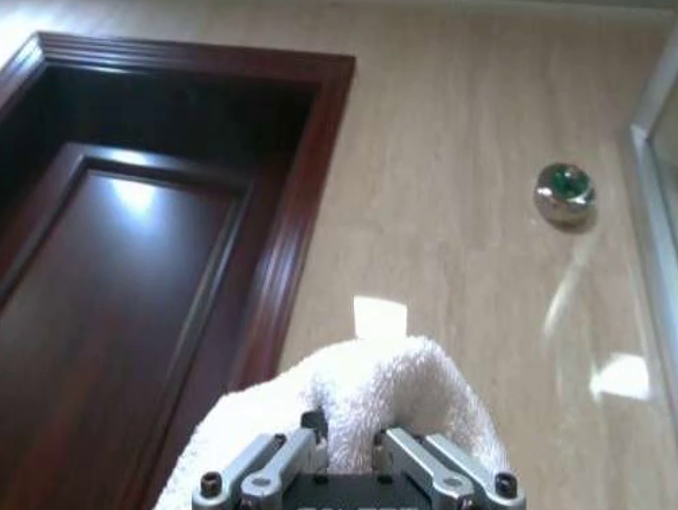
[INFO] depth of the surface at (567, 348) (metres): 0.639
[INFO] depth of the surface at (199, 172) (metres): 0.975
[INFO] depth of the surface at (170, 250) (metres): 0.870
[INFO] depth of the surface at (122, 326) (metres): 0.782
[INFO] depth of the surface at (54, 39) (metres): 1.046
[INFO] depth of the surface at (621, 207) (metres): 0.771
